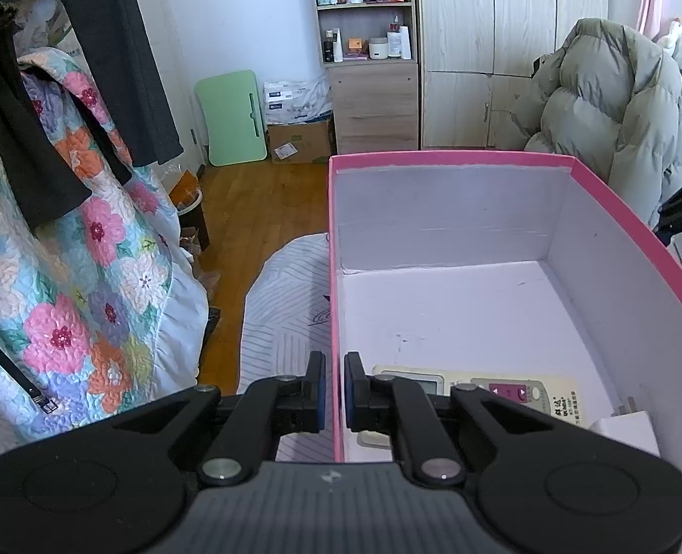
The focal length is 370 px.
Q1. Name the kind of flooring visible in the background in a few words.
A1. Brown wood flooring

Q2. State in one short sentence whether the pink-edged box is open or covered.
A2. The pink-edged box is open at the top.

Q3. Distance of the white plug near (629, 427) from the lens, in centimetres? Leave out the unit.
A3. 16.2

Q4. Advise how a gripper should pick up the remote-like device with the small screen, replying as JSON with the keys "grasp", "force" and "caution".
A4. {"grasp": "reach in from above and pinch it across its narrow sides", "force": "gentle", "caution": "avoid pressing the buttons or the screen"}

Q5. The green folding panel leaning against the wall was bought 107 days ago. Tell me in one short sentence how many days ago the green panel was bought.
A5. The green panel was bought 107 days ago.

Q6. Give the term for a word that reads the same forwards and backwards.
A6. A palindrome

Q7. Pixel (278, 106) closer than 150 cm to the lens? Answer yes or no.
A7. No.

